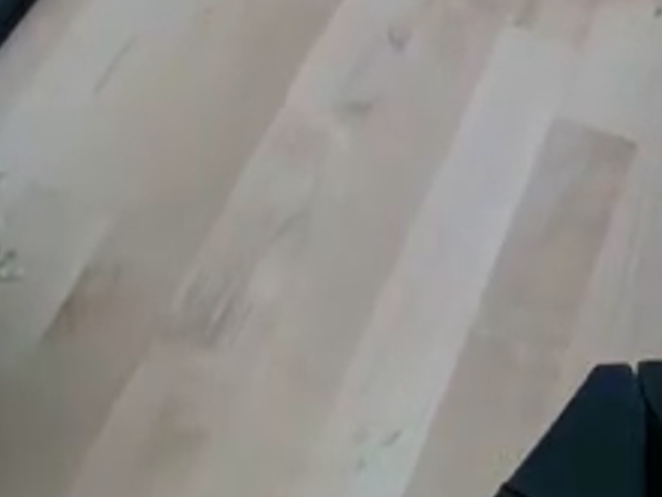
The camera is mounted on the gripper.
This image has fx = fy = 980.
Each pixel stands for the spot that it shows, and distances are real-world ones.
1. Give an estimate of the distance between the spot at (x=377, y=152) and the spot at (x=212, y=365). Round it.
0.14 metres
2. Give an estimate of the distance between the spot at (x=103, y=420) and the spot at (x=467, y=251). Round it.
0.19 metres
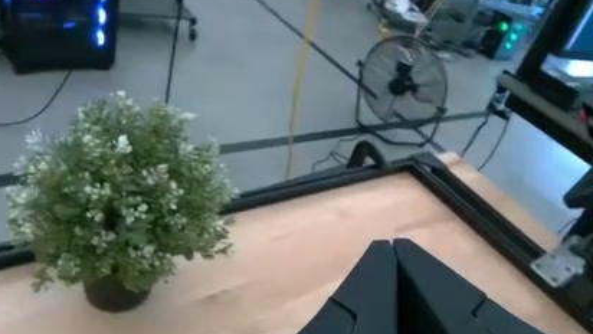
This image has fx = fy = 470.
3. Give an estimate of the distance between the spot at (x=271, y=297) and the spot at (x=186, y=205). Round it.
0.20 metres
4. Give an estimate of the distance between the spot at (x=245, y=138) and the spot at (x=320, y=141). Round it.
0.45 metres
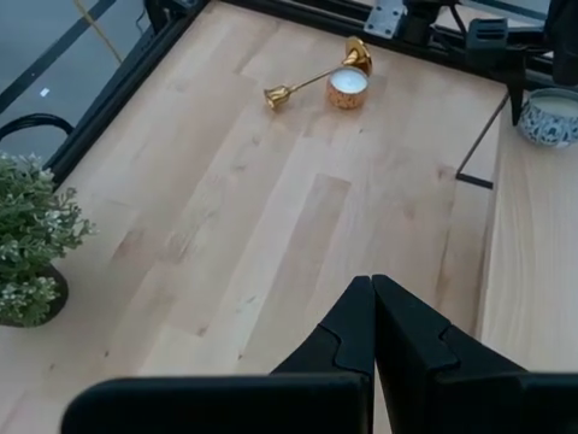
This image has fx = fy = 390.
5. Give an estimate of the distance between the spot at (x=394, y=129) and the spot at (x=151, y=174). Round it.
0.35 metres
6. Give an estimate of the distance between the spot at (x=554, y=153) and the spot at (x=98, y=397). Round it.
0.45 metres
